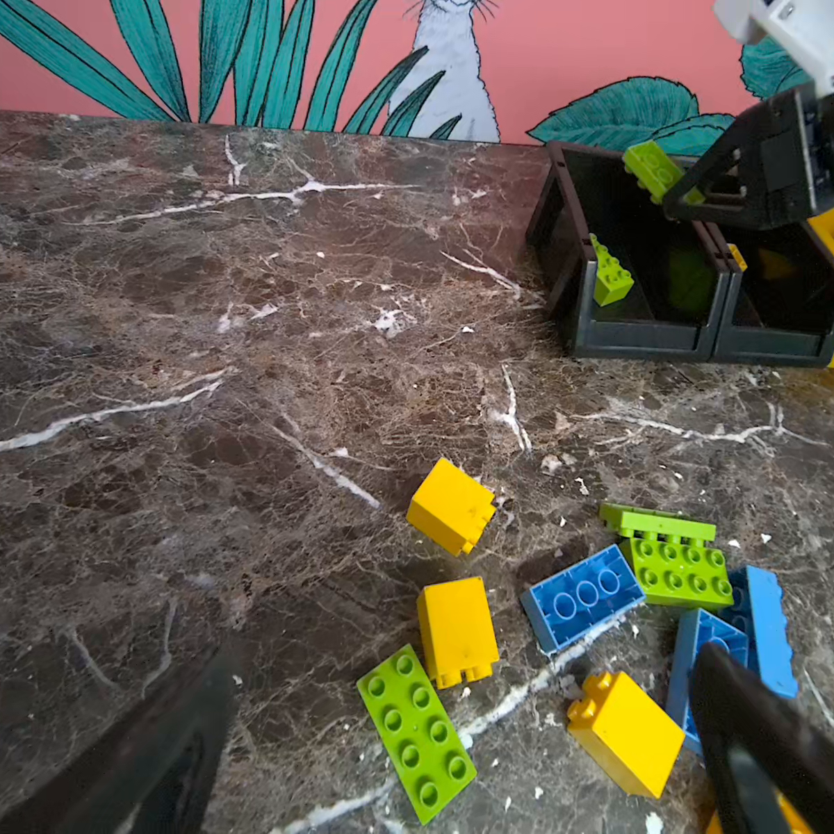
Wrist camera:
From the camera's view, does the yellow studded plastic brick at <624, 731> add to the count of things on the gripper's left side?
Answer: No.
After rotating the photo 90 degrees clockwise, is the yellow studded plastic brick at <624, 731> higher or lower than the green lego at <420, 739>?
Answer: Lower.
